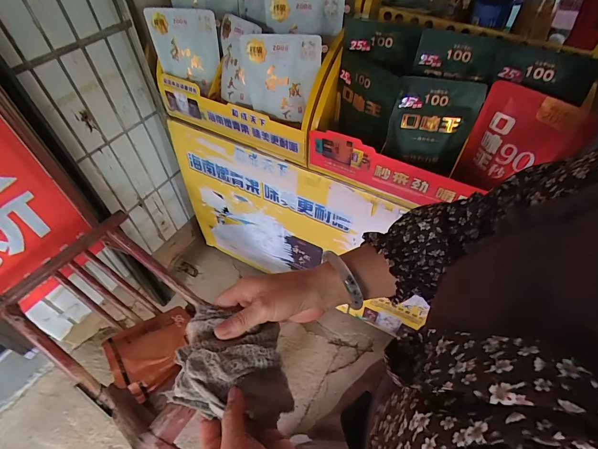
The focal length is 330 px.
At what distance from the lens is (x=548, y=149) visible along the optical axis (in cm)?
52.7

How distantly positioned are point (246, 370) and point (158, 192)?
93.4 cm

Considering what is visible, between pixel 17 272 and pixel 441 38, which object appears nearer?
pixel 441 38

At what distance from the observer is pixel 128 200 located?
3.362 feet

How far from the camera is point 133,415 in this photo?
766mm

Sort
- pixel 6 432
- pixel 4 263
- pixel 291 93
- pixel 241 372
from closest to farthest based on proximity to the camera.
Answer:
pixel 241 372 → pixel 291 93 → pixel 4 263 → pixel 6 432

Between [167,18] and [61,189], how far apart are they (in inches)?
19.33

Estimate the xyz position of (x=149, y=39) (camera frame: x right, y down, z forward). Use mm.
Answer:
(-345, -428, 762)

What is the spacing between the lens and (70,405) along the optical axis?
102.4 centimetres

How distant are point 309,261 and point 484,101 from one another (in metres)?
0.668

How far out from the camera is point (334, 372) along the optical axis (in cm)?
113.4

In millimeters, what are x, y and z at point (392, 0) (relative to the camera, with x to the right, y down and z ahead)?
(192, -460, 676)

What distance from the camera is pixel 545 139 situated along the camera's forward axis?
52.4 centimetres

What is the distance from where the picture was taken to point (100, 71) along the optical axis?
2.618 ft

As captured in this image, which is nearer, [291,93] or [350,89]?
[350,89]

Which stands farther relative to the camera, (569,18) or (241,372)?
(569,18)

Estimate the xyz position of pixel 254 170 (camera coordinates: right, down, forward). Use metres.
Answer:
(-0.121, -0.146, 0.896)

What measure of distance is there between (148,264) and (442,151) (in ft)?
2.553

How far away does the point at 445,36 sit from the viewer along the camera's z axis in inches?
21.86

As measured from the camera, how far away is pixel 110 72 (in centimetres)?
81.8

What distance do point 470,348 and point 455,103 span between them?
0.522 m

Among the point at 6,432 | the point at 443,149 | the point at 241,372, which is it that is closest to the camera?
the point at 241,372

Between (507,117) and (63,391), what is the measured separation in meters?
1.383
